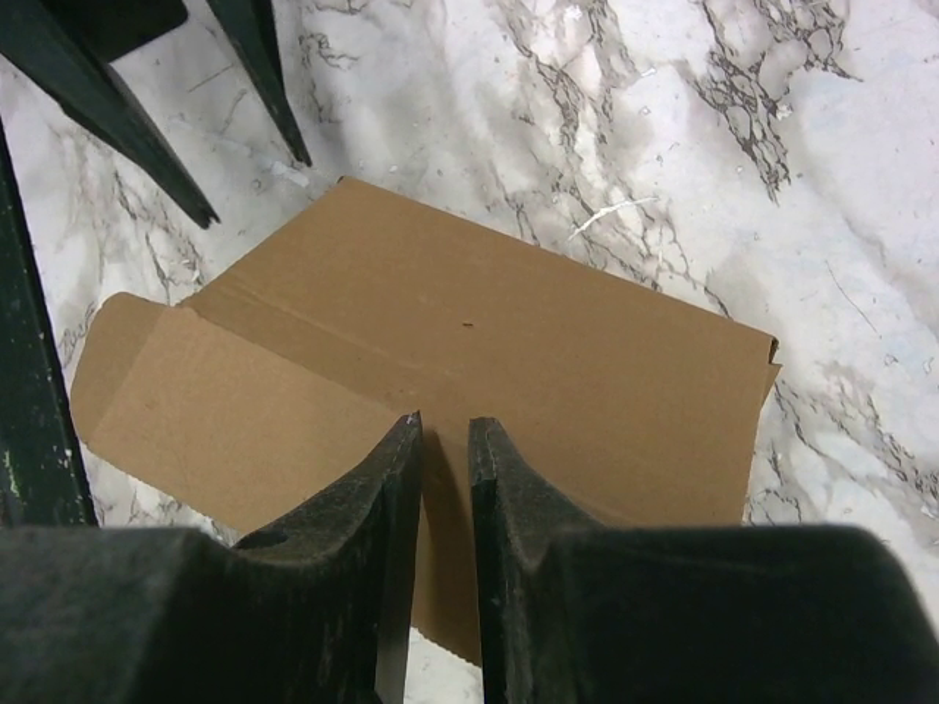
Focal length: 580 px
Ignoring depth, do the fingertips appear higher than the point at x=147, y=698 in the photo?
Yes.

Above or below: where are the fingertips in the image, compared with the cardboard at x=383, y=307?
The fingertips appear below the cardboard at x=383, y=307 in the image.

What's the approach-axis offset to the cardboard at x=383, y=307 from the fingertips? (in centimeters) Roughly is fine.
That'd be 5 centimeters.

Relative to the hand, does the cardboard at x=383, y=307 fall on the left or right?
The cardboard at x=383, y=307? left.

